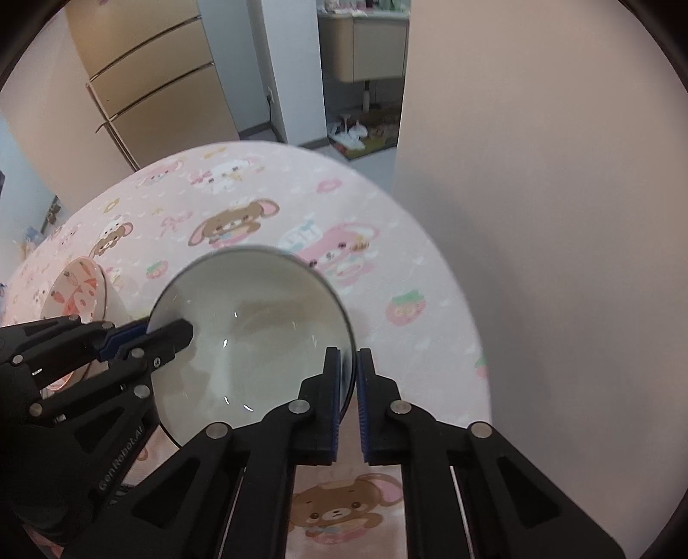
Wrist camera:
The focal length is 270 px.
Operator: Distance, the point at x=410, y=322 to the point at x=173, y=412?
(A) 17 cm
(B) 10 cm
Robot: (A)
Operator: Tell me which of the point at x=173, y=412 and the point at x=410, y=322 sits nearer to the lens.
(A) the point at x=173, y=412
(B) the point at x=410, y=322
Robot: (A)
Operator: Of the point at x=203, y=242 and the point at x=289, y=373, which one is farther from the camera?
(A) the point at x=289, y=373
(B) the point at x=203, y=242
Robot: (B)
